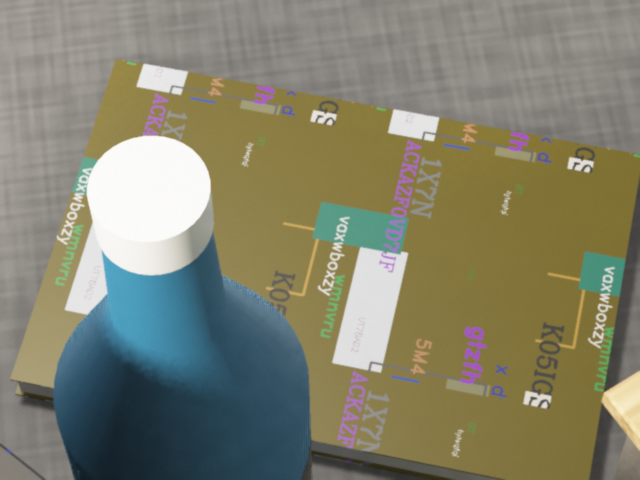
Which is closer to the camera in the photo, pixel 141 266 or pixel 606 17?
pixel 141 266

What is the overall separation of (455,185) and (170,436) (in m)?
0.295

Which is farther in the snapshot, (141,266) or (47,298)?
(47,298)

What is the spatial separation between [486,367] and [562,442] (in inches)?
1.68

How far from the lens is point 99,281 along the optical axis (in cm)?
78.5

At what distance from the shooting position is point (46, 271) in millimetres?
788

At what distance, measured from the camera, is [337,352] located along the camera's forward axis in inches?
30.28

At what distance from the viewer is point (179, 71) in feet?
2.740

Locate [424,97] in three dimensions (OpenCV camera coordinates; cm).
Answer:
(4.6, -6.2, 84.5)

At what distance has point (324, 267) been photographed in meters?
0.788

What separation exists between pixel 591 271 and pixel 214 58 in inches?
7.69

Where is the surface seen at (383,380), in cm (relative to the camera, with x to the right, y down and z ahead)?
(2.5, 5.5, 76.3)

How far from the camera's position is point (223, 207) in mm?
802

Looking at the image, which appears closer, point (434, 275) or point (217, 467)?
point (217, 467)

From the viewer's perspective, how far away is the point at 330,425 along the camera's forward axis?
2.473 feet

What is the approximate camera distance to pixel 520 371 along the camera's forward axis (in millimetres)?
765

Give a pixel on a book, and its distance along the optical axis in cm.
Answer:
(387, 268), 78.7 cm
